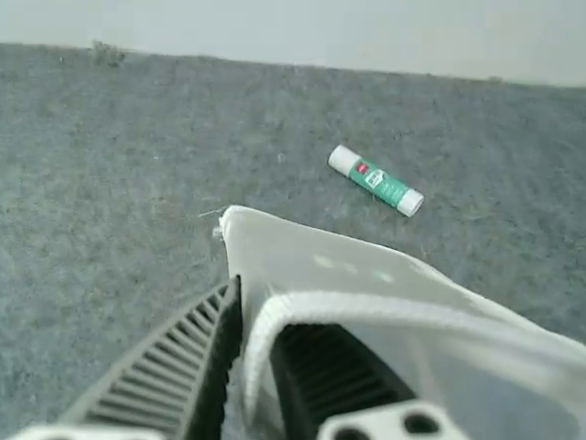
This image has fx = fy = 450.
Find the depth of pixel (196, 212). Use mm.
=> 336 millimeters
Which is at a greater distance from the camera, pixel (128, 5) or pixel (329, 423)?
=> Pixel (128, 5)
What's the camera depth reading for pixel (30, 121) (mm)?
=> 383 millimeters
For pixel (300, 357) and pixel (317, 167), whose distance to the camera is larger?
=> Pixel (317, 167)
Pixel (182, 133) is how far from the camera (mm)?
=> 379 millimeters
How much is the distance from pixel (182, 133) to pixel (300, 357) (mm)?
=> 317 millimeters
